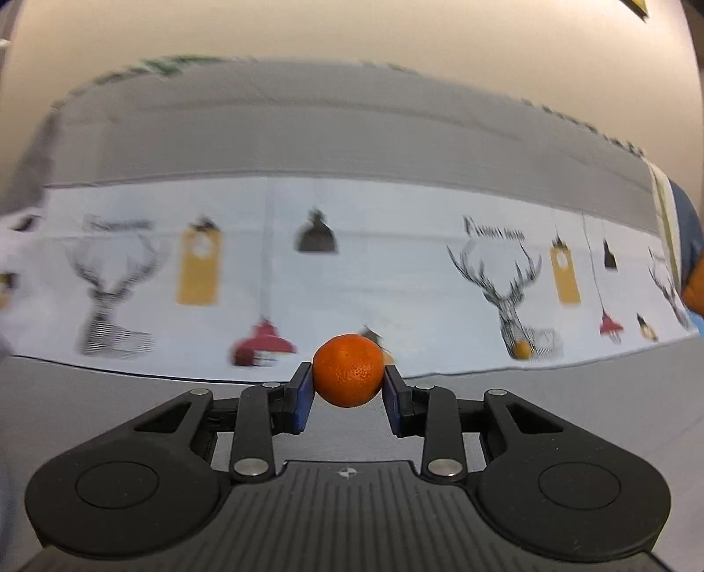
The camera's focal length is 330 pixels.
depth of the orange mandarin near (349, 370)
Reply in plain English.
The camera is separated from the orange mandarin near (349, 370) by 129 mm.
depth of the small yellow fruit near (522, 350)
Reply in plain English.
The camera is separated from the small yellow fruit near (522, 350) by 442 mm.
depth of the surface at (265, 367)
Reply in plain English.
The camera is separated from the surface at (265, 367) by 383 mm.
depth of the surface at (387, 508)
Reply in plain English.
The camera is separated from the surface at (387, 508) by 46 mm.
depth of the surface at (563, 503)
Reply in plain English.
The camera is separated from the surface at (563, 503) by 40 mm.
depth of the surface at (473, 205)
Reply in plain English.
The camera is separated from the surface at (473, 205) by 508 mm.
